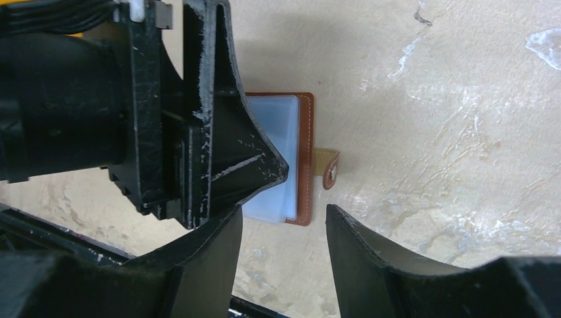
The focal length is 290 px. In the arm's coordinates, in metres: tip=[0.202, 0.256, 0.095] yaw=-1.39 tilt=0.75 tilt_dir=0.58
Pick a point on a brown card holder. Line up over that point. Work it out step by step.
Brown card holder: pixel (318, 159)
Spot straight below the gripper: (320, 183)
Offset right in the image: about -0.001 m
Offset up in the image: about 0.019 m
Image right, in the arm's axes = (cos(yaw), sin(yaw)) = (cos(-1.39), sin(-1.39)) = (0.180, -0.984)
Image up, in the arm's axes = (-sin(yaw), cos(yaw)) = (0.984, 0.180)
Move = offset right * image right + offset up * image up = -0.001 * (0.180, -0.984) + 0.019 * (0.984, 0.180) = (0.019, 0.004) m
New position = tip + move = (0.202, 0.256) + (0.019, 0.004) = (0.221, 0.260) m
Distance to move = sqrt(0.019^2 + 0.004^2) = 0.019 m
Lined up before moving (within 0.02 m)? 0.019 < 0.02, so yes
